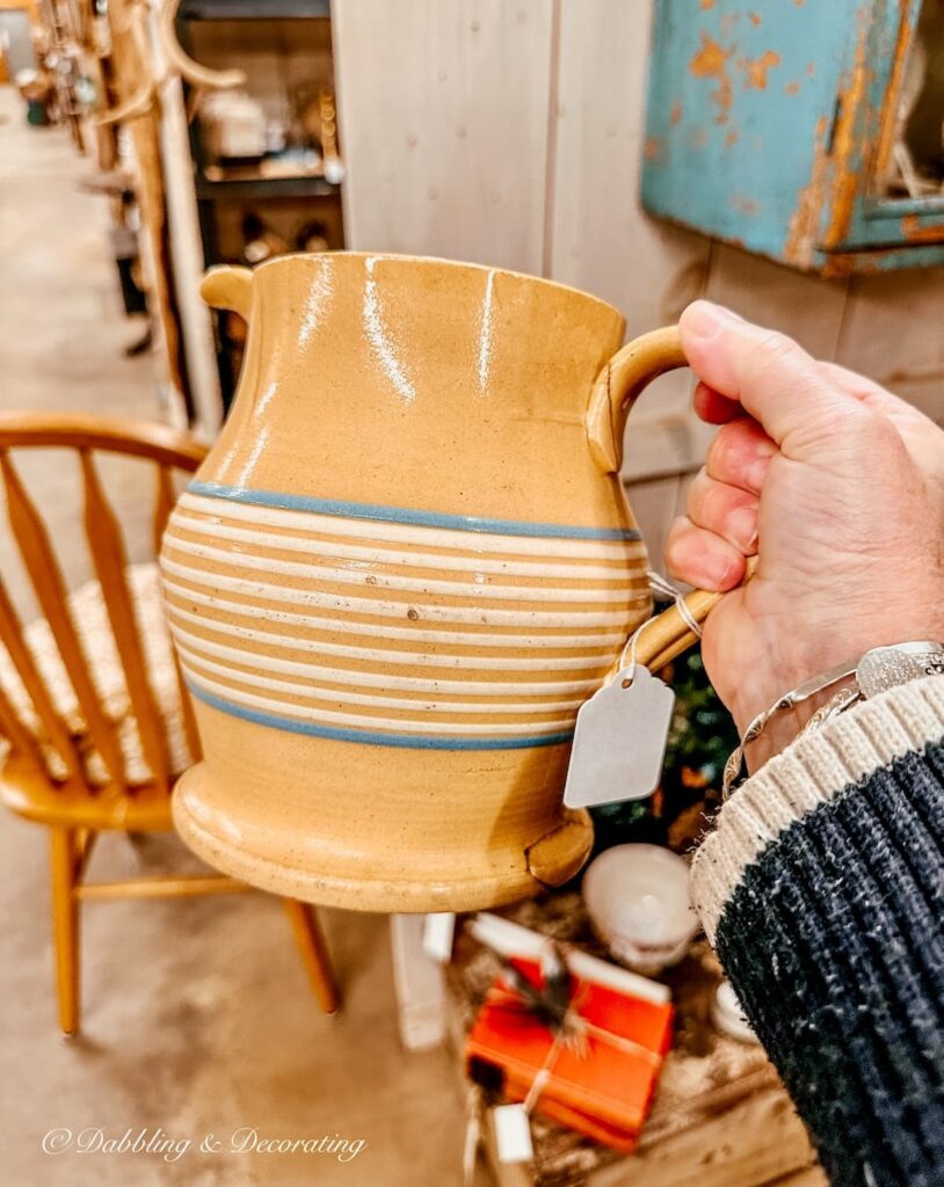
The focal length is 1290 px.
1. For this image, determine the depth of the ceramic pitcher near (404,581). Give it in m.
Around 0.423 m
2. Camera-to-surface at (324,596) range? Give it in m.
Around 0.427 m
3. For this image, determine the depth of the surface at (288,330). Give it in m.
Around 0.441 m
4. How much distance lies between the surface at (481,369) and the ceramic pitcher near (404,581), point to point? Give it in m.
Around 0.077 m
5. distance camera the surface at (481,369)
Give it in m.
Around 0.433 m
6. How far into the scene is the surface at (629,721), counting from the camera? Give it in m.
Around 0.458 m
